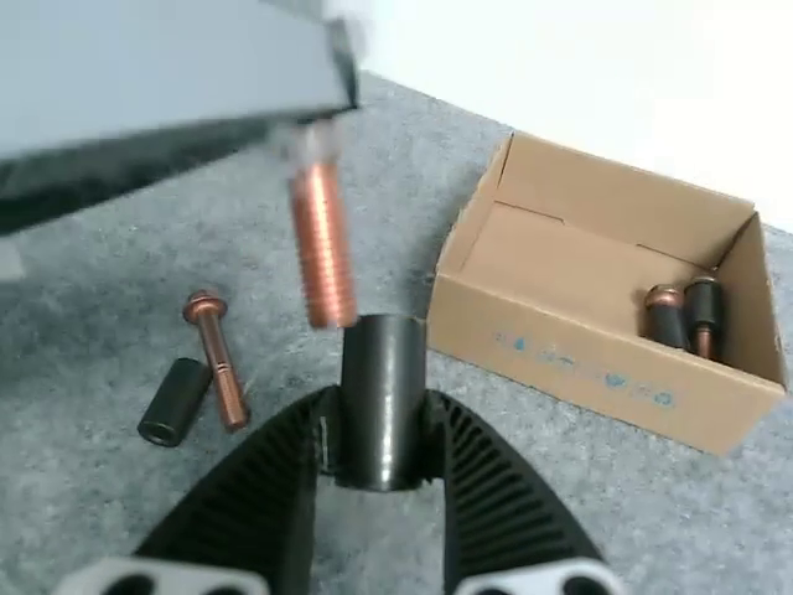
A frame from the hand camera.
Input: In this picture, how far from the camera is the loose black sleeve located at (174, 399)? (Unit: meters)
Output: 0.230 meters
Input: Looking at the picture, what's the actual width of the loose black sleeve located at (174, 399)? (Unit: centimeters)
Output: 1.8 centimeters
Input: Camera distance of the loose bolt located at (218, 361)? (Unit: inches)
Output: 9.9 inches
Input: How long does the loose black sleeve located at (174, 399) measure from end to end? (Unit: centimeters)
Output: 3.8 centimeters
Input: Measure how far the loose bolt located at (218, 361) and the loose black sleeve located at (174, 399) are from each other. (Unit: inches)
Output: 1.1 inches
